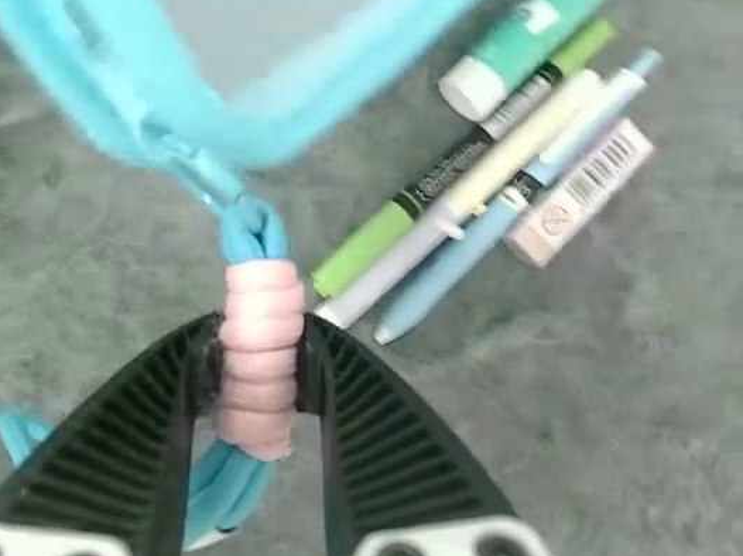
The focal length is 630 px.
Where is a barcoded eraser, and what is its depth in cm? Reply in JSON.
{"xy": [612, 161], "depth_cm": 22.9}
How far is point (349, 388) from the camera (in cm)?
11.2
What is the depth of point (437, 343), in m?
0.237
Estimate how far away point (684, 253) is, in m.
0.248
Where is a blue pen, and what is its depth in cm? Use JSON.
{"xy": [455, 257], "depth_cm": 23.1}
